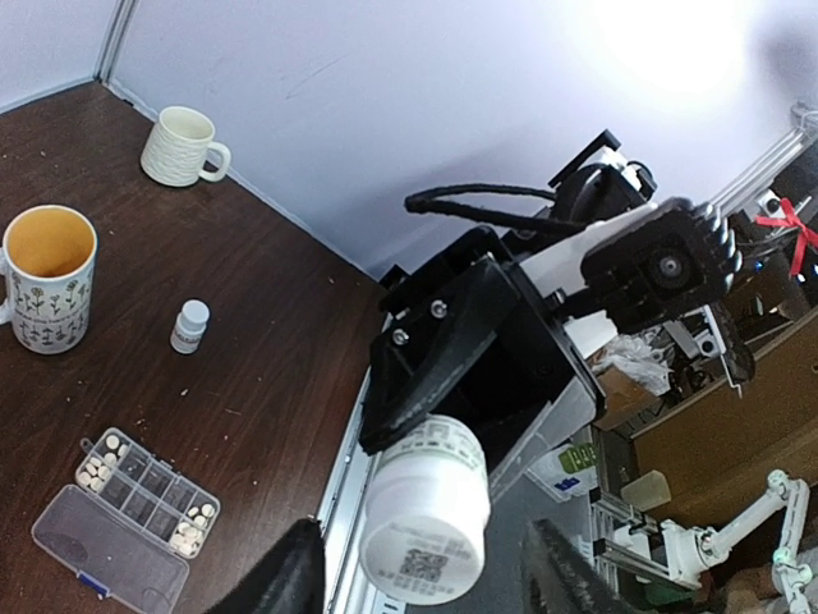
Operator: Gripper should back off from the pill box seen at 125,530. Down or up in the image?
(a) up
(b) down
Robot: (a) up
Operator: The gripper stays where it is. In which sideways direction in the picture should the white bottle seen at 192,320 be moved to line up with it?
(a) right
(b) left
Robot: (a) right
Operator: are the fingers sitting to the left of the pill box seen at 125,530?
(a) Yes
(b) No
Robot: (b) No
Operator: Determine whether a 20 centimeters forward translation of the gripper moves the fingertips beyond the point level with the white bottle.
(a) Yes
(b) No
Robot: (b) No
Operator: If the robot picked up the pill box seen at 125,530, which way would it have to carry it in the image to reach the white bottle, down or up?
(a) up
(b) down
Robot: (a) up
